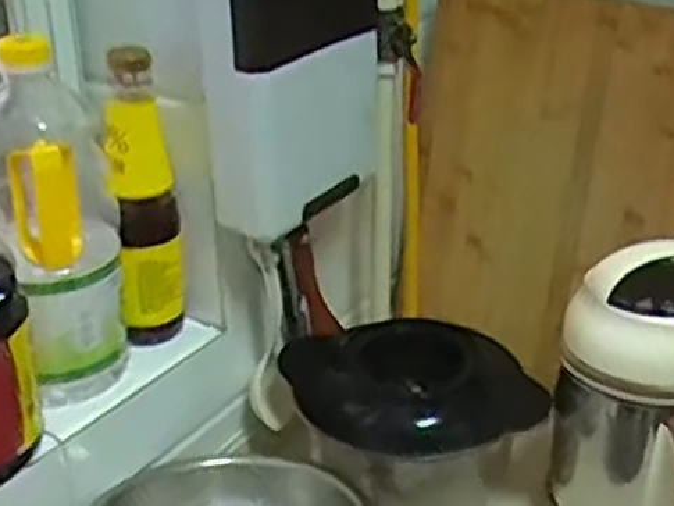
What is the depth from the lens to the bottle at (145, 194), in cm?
84.9
